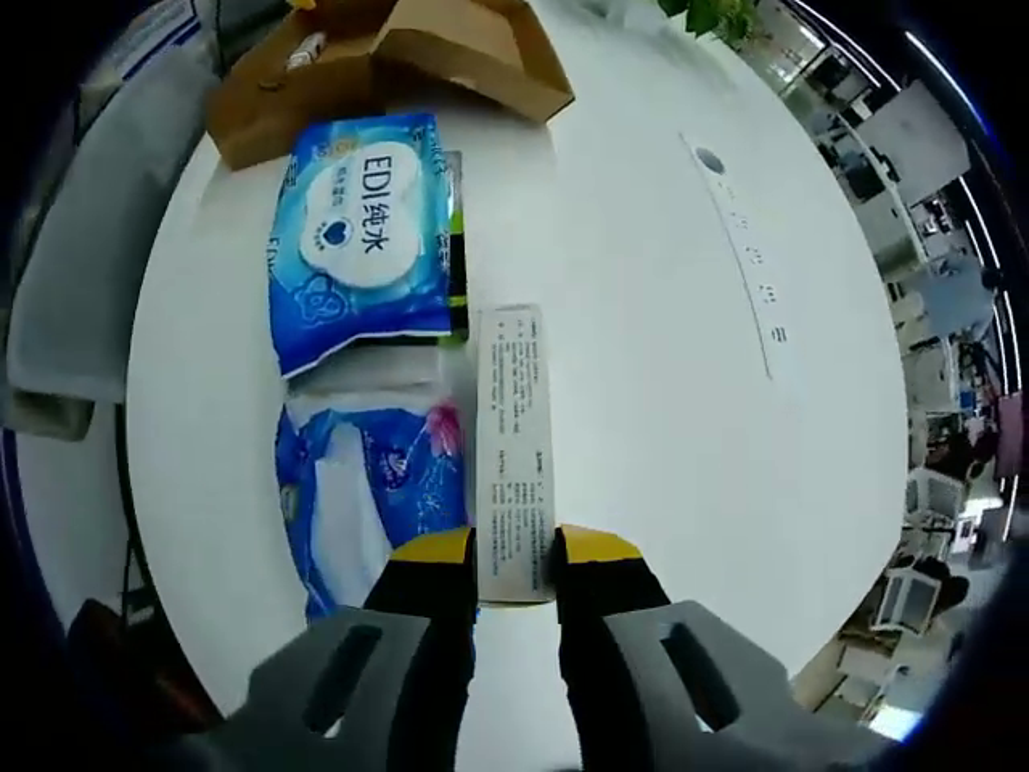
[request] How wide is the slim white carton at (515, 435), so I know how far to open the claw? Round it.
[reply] My estimate is 3 centimetres.
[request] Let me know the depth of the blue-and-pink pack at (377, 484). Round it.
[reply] 13 centimetres from the camera.
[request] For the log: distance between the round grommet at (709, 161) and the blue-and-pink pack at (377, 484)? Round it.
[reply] Close to 44 centimetres.
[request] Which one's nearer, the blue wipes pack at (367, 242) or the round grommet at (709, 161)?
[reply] Going with the blue wipes pack.
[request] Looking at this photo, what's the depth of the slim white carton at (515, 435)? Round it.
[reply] The slim white carton at (515, 435) sits about 12 centimetres away.
